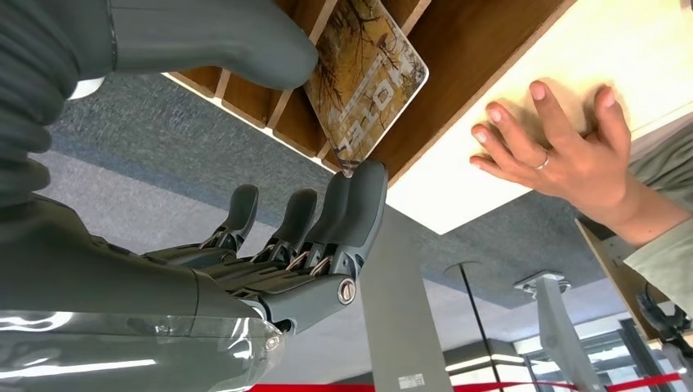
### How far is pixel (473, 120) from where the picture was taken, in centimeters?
34.5 centimeters

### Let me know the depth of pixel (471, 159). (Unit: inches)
15.1 inches

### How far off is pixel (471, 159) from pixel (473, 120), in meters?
0.053 meters

